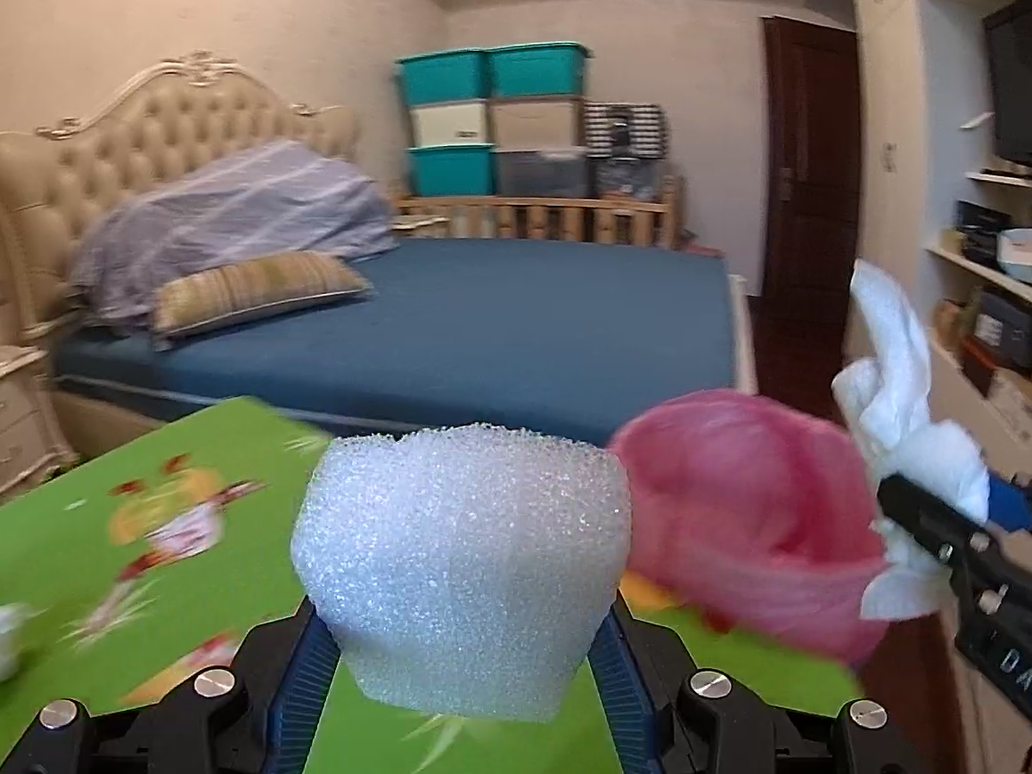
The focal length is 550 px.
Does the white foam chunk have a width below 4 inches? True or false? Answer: True
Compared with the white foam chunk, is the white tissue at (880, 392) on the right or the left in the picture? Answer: Right
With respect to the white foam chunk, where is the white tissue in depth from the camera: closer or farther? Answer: Farther
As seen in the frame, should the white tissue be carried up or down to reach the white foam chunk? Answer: Down
